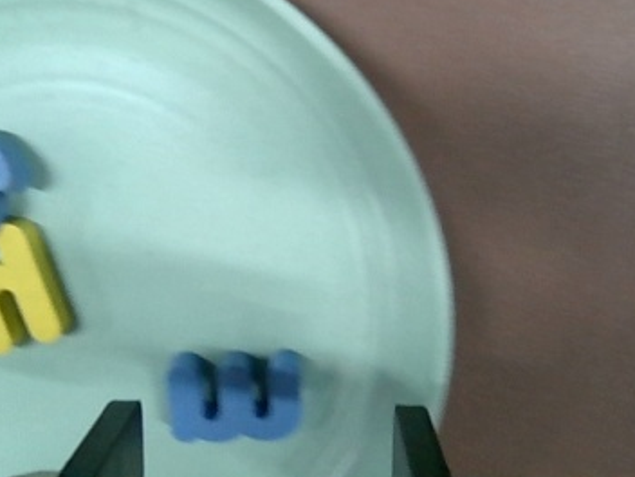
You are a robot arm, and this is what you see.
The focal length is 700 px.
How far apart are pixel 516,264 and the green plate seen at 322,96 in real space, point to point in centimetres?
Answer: 7.4 cm
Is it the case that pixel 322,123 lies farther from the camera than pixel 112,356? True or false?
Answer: false
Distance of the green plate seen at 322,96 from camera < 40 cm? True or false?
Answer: true
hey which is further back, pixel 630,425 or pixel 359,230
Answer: pixel 630,425
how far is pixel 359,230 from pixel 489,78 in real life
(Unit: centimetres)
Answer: 5.2 cm
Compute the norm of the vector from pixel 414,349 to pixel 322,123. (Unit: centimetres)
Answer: 6.1 cm
